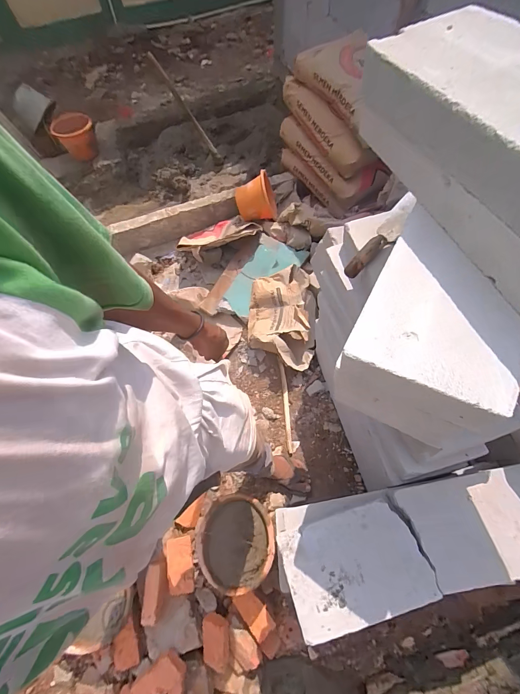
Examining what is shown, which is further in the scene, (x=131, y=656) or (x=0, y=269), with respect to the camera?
(x=131, y=656)

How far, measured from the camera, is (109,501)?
0.586ft

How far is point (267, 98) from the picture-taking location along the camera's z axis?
209.9 cm

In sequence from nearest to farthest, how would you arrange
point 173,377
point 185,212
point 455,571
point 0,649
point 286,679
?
1. point 0,649
2. point 173,377
3. point 455,571
4. point 286,679
5. point 185,212

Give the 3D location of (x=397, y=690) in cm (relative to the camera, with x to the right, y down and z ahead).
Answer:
(39.9, 99.3, 89.5)

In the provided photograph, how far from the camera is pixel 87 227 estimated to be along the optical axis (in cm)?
18.3

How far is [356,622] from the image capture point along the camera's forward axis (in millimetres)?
598

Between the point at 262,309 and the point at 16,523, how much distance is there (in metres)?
1.265

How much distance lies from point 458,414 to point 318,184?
1.447 meters

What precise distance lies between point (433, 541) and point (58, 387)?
77.6 centimetres

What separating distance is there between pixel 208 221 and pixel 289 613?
1695 millimetres

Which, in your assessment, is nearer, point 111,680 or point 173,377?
point 173,377

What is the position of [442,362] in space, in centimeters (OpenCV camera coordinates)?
(22.4, 1.9, 37.9)

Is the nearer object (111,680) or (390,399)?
(390,399)

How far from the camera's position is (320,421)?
121.5cm

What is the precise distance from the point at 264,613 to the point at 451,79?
4.523ft

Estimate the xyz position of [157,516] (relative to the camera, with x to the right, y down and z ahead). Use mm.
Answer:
(-97, 160, 292)

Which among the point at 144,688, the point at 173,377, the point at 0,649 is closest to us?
the point at 0,649

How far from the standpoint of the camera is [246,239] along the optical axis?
1491 mm

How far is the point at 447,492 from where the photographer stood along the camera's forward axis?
26.73 inches

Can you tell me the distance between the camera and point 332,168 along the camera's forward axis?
1.415 m

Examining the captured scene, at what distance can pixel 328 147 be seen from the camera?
1.355 m

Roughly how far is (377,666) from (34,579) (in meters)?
1.278
